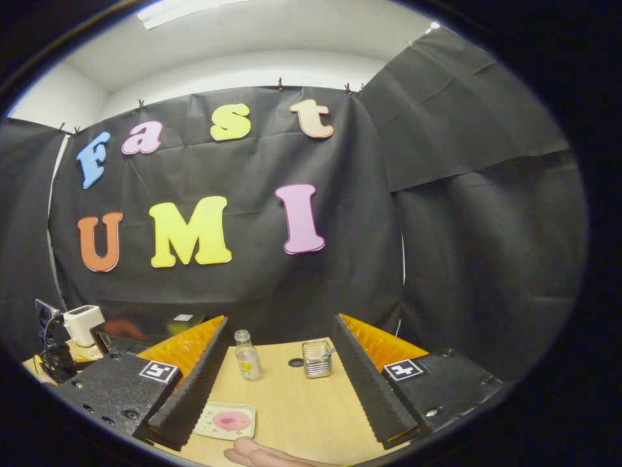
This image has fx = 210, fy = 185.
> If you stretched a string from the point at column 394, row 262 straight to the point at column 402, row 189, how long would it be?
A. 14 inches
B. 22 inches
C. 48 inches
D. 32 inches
A
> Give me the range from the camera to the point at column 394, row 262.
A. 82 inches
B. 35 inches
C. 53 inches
B
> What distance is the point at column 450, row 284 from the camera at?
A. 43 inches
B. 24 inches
B
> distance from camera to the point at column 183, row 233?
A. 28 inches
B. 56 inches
A
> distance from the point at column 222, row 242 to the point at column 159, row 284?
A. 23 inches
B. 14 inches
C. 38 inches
B
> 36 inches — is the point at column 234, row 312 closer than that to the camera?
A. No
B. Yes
B
